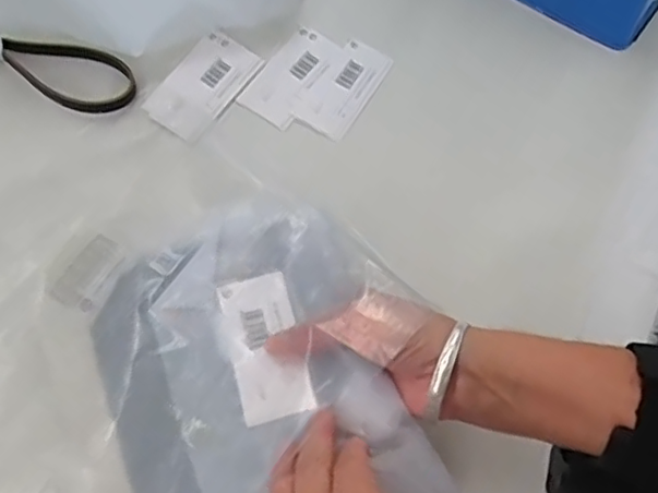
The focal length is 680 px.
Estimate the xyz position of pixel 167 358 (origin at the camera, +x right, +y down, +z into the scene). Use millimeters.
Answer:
(-91, 63, 388)

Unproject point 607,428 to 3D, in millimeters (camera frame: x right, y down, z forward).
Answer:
(135, 88, 328)

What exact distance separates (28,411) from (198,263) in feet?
0.436

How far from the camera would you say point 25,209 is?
18.78 inches

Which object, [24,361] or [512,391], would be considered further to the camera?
[24,361]

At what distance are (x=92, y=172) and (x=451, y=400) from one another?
0.296 meters

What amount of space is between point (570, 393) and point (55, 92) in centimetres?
40.1

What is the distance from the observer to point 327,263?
1.312ft

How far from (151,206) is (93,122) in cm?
8.7

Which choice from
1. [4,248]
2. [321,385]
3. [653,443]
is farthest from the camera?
[4,248]

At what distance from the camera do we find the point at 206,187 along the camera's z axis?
46.4 cm

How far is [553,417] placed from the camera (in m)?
0.341

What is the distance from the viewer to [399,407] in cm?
36.8

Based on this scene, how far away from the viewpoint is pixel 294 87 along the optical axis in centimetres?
51.2

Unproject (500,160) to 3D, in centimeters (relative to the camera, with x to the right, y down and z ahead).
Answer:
(12.7, -6.3, 50.3)

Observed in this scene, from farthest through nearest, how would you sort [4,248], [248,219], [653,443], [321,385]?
[4,248]
[248,219]
[321,385]
[653,443]

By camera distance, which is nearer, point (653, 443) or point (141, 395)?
point (653, 443)

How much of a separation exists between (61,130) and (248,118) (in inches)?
5.34

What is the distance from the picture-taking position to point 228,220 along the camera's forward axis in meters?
0.412

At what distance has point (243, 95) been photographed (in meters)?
0.506

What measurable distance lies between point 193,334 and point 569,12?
0.374 metres

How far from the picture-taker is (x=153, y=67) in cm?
51.4

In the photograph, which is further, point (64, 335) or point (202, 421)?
point (64, 335)
